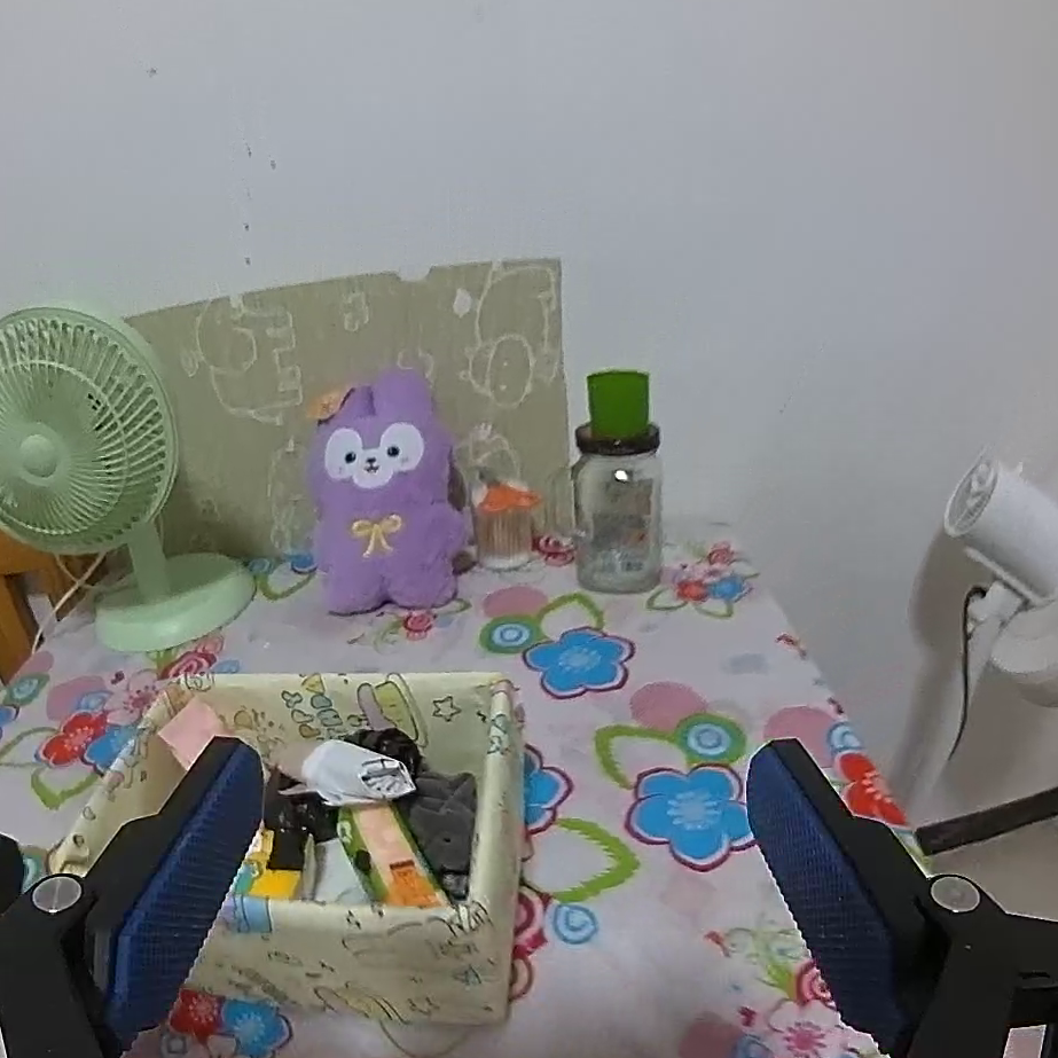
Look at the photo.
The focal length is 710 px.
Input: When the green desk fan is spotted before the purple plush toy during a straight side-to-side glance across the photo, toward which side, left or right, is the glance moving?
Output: Right.
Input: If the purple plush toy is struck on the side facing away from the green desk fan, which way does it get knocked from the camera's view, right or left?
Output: Left.
